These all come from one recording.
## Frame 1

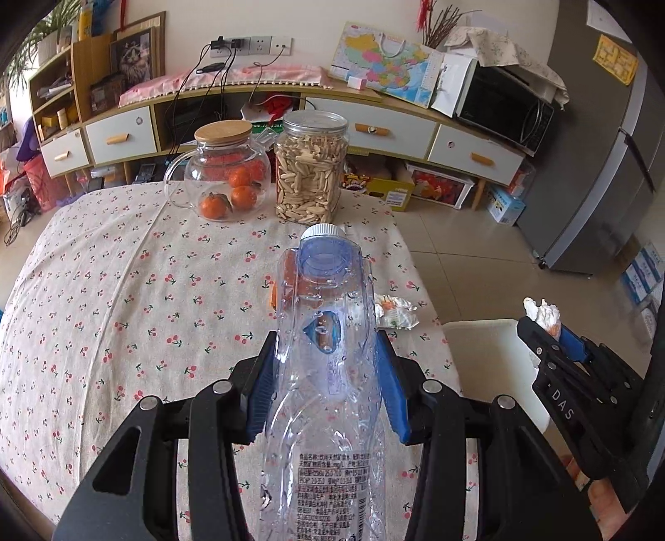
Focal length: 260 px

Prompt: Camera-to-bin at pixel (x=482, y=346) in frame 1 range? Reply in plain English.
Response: Looks like 422 mm.

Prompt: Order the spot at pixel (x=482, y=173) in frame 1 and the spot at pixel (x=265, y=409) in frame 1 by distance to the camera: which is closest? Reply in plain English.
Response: The spot at pixel (x=265, y=409) in frame 1 is the nearer one.

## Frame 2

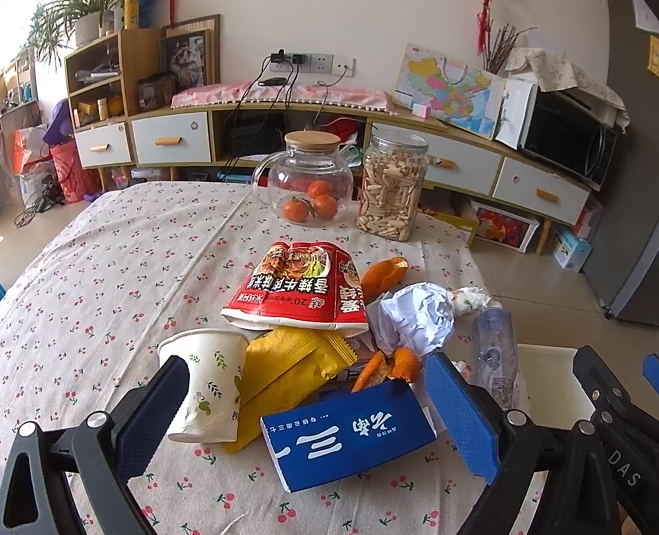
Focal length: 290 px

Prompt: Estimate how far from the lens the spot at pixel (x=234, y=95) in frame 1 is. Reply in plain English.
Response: About 710 mm from the camera.

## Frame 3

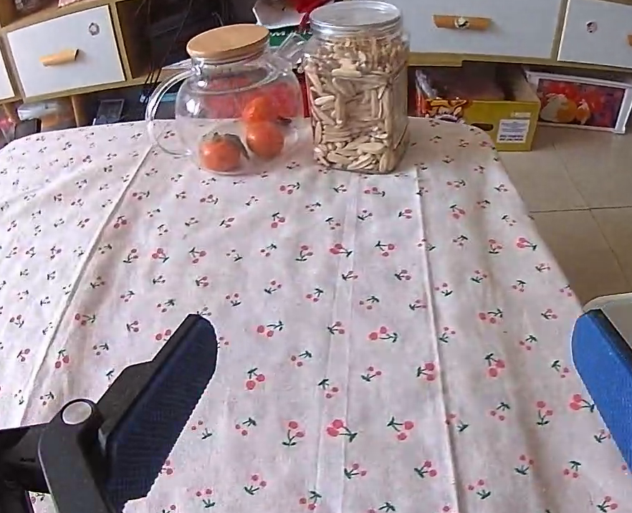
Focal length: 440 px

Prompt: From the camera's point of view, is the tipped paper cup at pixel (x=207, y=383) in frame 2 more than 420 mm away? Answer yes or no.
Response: No

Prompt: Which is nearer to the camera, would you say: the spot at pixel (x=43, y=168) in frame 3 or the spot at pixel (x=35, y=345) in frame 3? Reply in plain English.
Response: Going with the spot at pixel (x=35, y=345) in frame 3.

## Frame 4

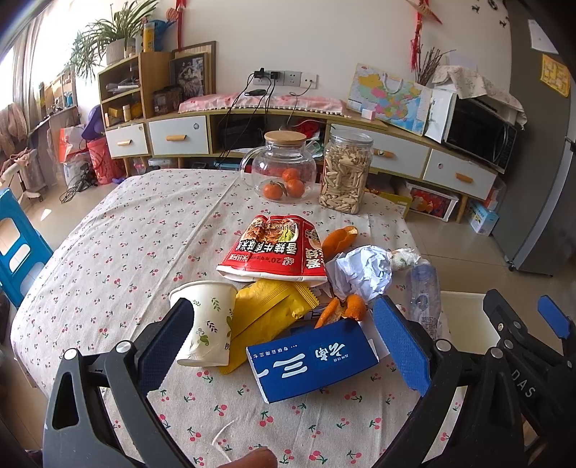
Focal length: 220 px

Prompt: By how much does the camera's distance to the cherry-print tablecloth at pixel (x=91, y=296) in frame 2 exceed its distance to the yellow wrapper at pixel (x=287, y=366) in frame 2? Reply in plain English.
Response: The gap is 67 mm.

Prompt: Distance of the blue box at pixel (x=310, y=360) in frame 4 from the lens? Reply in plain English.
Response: 165 mm, roughly.

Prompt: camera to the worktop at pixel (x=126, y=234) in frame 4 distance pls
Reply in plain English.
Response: 348 mm, roughly.

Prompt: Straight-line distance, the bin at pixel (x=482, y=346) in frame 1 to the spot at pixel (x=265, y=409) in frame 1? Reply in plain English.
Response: Straight line: 481 mm.

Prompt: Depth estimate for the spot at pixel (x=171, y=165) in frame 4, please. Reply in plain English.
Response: Somewhere near 1083 mm.

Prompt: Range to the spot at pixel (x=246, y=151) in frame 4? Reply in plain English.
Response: Maybe 972 mm.

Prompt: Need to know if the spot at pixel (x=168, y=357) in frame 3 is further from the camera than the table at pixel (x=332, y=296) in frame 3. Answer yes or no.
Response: No

